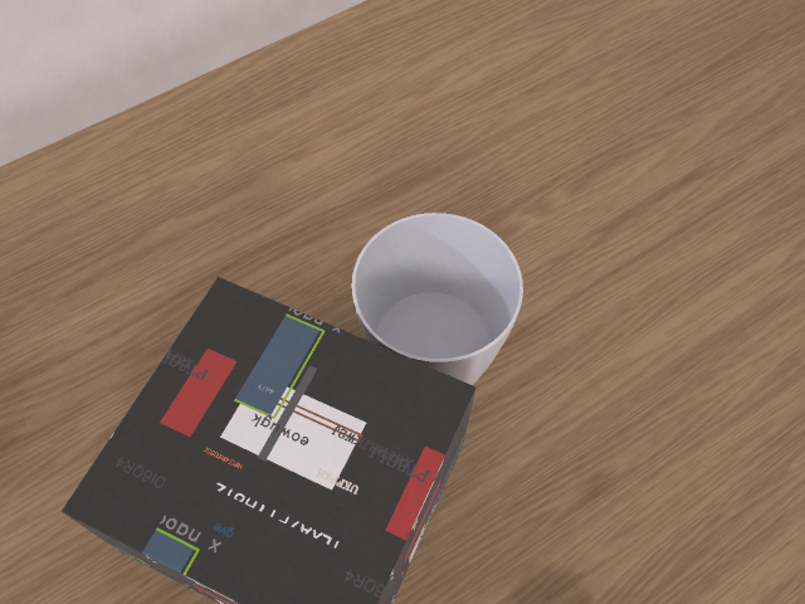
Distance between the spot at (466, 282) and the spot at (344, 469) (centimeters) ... 16.4
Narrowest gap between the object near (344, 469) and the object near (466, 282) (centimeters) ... 0.6
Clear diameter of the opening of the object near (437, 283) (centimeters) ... 8.6
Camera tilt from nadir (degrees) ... 28
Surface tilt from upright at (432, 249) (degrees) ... 7
